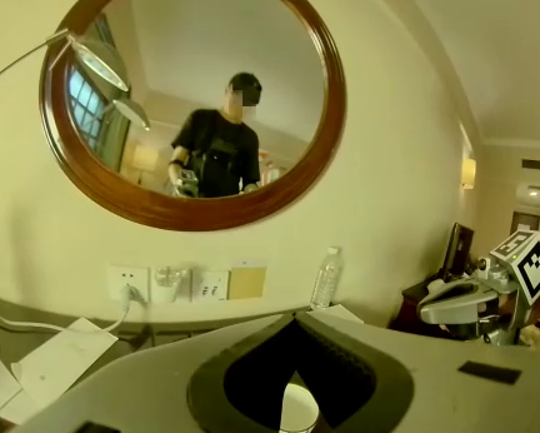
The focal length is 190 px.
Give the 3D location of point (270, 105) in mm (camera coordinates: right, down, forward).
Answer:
(-3, -284, 446)

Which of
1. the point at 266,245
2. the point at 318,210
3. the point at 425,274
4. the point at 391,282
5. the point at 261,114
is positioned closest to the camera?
the point at 261,114

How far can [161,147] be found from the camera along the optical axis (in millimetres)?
363

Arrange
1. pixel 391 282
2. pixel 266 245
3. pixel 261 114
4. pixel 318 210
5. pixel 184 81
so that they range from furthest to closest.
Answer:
pixel 391 282, pixel 318 210, pixel 266 245, pixel 261 114, pixel 184 81

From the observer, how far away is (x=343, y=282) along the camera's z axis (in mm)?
685

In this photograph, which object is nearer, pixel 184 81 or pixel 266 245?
pixel 184 81

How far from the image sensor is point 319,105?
1.674 ft

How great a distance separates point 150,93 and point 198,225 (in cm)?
30.7

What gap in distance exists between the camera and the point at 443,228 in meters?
1.216

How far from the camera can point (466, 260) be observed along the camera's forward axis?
124.0 cm

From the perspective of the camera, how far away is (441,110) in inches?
38.02

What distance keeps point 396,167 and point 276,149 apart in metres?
0.622

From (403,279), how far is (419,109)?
1.023 metres

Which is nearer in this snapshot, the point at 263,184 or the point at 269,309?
the point at 263,184

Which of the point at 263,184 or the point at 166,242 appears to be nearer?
the point at 166,242

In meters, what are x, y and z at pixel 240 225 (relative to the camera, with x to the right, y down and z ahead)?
(-0.074, 0.023, 0.473)

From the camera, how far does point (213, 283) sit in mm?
457

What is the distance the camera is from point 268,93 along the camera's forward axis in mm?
437

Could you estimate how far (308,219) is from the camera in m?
0.559

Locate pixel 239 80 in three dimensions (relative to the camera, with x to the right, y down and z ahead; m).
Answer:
(-0.080, -0.328, 0.403)

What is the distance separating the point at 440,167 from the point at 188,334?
168.6cm

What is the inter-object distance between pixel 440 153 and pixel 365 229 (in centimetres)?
102.2

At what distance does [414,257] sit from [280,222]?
1.030 metres
